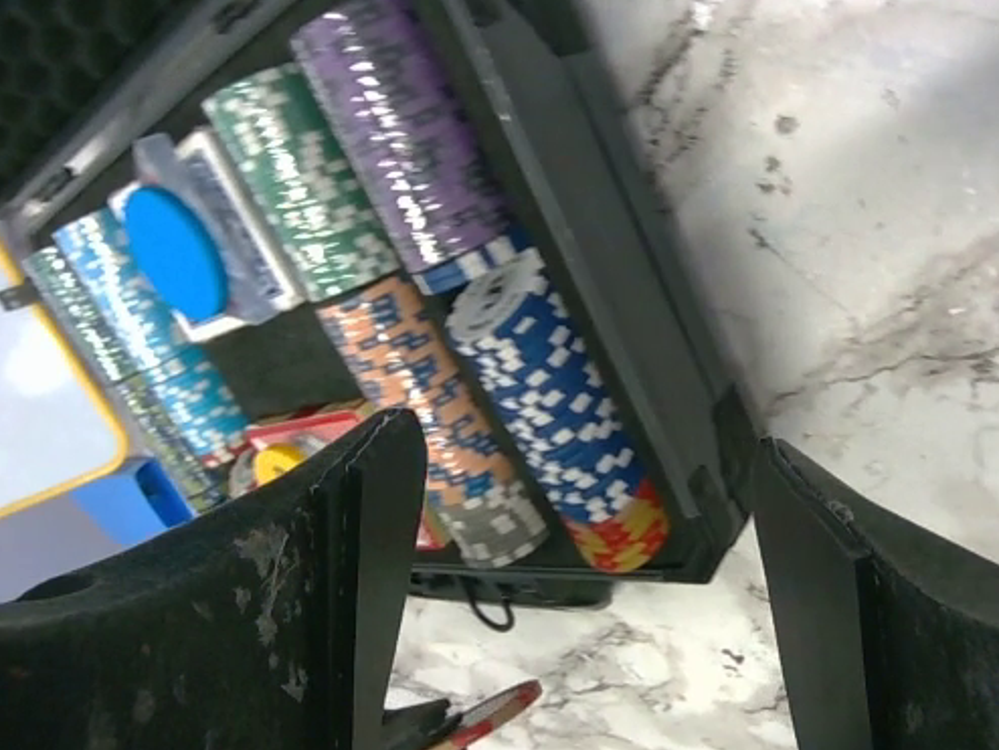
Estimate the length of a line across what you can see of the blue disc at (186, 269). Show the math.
Actual span ≈ 4.8 cm
Edges: (138, 189), (214, 315)
Span in the image = √((214 - 138)² + (315 - 189)²) = 147 px
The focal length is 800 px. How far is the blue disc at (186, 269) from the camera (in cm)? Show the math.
Distance = focal length · actual span / span in the image = 800 · 4.8 / 147 = 26.1 cm
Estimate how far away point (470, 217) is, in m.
0.209
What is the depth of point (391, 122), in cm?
20.1
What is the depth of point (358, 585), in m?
0.114
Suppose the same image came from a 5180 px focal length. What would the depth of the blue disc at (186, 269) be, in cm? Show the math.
Distance = focal length · actual span / span in the image = 5180 · 4.8 / 147 = 169.1 cm
